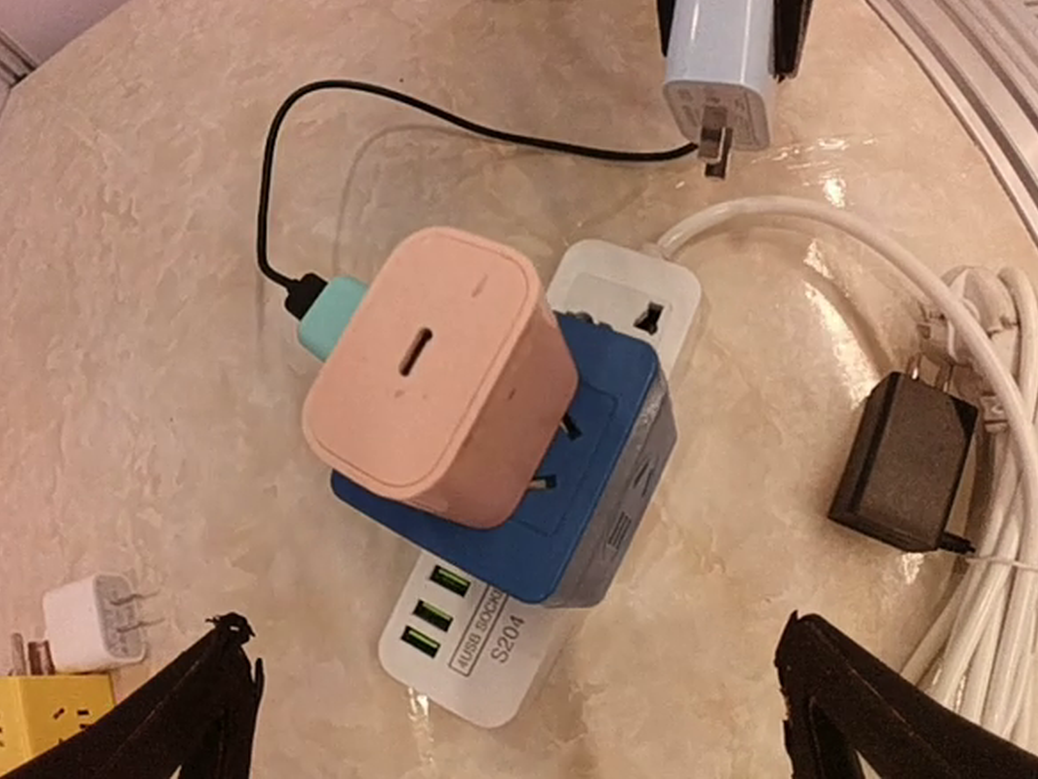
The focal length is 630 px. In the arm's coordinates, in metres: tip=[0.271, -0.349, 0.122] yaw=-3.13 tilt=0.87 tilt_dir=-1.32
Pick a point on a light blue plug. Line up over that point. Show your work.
Light blue plug: pixel (324, 321)
Where the gripper would land: (606, 626)
Error right in the image ~ -0.064 m
Error up in the image ~ 0.087 m
Image right, in the arm's axes = (cos(yaw), sin(yaw)) = (cos(-3.13), sin(-3.13)) = (-1.000, -0.012)
Image up, in the arm's axes = (-sin(yaw), cos(yaw)) = (0.012, -1.000)
Move = error right * image right + error up * image up = -0.064 * (-1.000, -0.012) + 0.087 * (0.012, -1.000) = (0.065, -0.086) m
Goal = tip + move = (0.271, -0.349) + (0.065, -0.086) = (0.336, -0.435) m
Length of the move = sqrt(0.065**2 + (-0.086)**2) = 0.108 m
Lined up already (within 0.02 m)? 0.108 >= 0.02, so no
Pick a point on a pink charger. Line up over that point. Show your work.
Pink charger: pixel (439, 397)
Where the gripper would land: (606, 626)
Error right in the image ~ -0.004 m
Error up in the image ~ 0.039 m
Image right, in the arm's axes = (cos(yaw), sin(yaw)) = (cos(-3.13), sin(-3.13)) = (-1.000, -0.012)
Image up, in the arm's axes = (-sin(yaw), cos(yaw)) = (0.012, -1.000)
Move = error right * image right + error up * image up = -0.004 * (-1.000, -0.012) + 0.039 * (0.012, -1.000) = (0.004, -0.039) m
Goal = tip + move = (0.271, -0.349) + (0.004, -0.039) = (0.275, -0.388) m
Length of the move = sqrt(0.004**2 + (-0.039)**2) = 0.039 m
Lined up already (within 0.02 m)? 0.039 >= 0.02, so no
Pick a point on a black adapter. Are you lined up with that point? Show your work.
Black adapter: pixel (902, 477)
Where the gripper would land: (606, 626)
Error right in the image ~ 0.097 m
Error up in the image ~ 0.035 m
Image right, in the arm's axes = (cos(yaw), sin(yaw)) = (cos(-3.13), sin(-3.13)) = (-1.000, -0.012)
Image up, in the arm's axes = (-sin(yaw), cos(yaw)) = (0.012, -1.000)
Move = error right * image right + error up * image up = 0.097 * (-1.000, -0.012) + 0.035 * (0.012, -1.000) = (-0.097, -0.036) m
Goal = tip + move = (0.271, -0.349) + (-0.097, -0.036) = (0.174, -0.385) m
Length of the move = sqrt((-0.097)**2 + (-0.036)**2) = 0.103 m
Lined up (within 0.02 m)? 0.103 >= 0.02, so no
